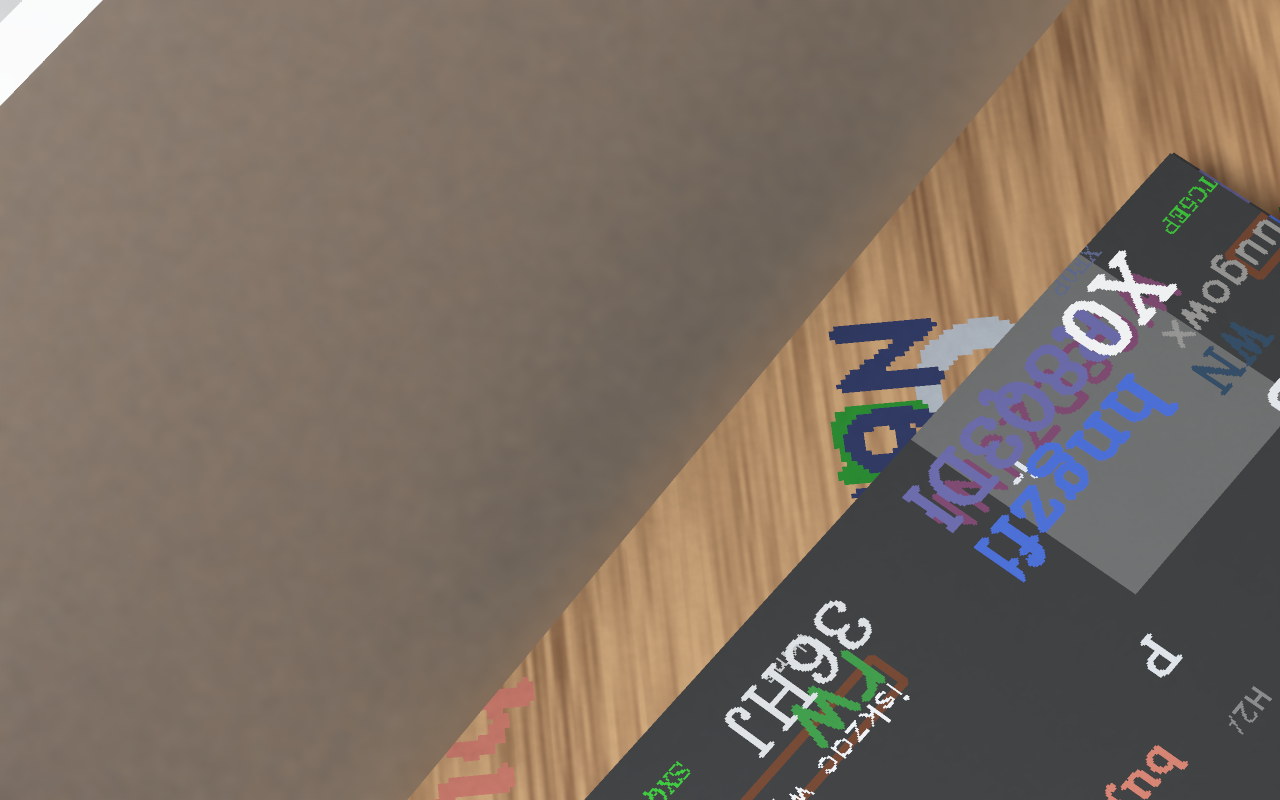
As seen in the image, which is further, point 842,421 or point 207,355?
point 842,421

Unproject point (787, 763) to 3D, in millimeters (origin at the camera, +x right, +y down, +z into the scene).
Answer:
(20, 50, 582)

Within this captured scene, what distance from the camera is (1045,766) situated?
58.1cm

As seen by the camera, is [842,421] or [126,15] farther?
[842,421]

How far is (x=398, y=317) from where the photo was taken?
502 mm

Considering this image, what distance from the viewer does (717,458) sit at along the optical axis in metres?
0.626

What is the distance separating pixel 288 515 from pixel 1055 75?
0.198m

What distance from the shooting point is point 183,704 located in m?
0.509

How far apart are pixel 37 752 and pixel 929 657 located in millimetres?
154

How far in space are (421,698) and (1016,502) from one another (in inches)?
3.54

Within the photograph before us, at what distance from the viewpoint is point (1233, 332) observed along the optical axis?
616mm

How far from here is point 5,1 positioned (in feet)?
2.185

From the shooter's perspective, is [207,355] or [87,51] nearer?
[87,51]

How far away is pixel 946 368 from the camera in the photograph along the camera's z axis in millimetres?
633

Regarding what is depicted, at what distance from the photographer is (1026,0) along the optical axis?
0.647 meters

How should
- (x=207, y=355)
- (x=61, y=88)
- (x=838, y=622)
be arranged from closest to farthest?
(x=61, y=88) → (x=207, y=355) → (x=838, y=622)

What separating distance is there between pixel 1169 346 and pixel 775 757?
0.287 feet

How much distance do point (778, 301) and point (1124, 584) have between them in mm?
68

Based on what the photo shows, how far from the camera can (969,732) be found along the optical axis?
0.584m

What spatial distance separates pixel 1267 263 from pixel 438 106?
0.601 feet

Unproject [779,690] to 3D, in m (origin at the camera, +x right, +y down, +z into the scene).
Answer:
(0.019, 0.040, 0.588)

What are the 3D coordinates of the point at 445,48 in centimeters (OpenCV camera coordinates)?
(-2.2, -3.9, 47.2)

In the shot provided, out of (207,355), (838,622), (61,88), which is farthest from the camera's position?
(838,622)
